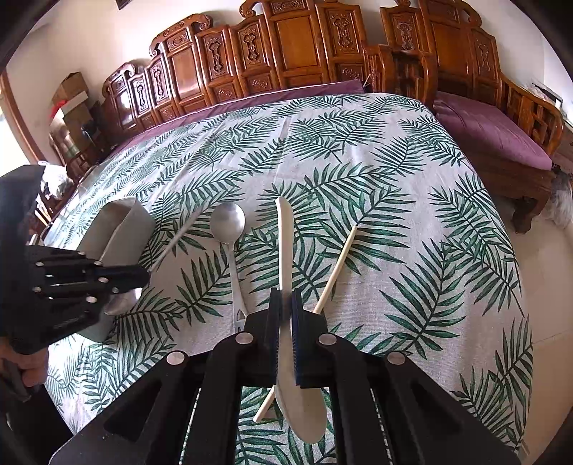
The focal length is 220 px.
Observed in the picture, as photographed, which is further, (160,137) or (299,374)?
(160,137)

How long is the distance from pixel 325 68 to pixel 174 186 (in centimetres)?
98.4

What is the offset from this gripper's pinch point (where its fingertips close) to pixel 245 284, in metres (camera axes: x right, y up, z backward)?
(-0.038, -0.003, -0.070)

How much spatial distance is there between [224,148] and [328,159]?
210mm

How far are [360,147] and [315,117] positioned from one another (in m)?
0.15

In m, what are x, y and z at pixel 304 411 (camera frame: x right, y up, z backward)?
(0.012, -0.100, -0.101)

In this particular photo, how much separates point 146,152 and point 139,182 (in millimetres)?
207

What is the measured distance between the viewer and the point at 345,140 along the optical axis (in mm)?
310

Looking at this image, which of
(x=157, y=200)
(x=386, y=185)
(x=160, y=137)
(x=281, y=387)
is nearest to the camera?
(x=281, y=387)

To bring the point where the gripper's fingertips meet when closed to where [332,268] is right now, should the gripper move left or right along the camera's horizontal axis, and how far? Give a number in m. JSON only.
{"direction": "right", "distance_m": 0.041}

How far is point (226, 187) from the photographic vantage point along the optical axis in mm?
298

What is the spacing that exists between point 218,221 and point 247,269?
0.07 m

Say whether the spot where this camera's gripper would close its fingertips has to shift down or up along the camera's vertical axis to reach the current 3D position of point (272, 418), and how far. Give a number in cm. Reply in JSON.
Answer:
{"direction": "down", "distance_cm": 9.4}

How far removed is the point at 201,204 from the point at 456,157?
0.39 metres

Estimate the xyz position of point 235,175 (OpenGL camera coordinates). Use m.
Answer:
(-0.073, 0.098, -0.310)

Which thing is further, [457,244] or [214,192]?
[214,192]

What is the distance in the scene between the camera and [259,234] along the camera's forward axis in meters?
0.23

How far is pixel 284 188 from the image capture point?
268 millimetres

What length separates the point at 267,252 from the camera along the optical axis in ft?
0.71

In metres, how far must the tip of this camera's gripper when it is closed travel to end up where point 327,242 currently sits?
0.09

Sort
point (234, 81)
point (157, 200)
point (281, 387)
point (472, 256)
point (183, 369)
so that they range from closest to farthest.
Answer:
point (183, 369) → point (281, 387) → point (472, 256) → point (157, 200) → point (234, 81)

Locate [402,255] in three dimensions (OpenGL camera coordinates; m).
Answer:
(0.107, -0.013, -0.180)

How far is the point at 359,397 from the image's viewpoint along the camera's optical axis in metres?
0.05

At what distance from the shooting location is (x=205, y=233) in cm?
25.2

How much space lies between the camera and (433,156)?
252 millimetres

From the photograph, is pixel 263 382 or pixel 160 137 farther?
pixel 160 137

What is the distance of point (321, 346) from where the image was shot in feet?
0.25
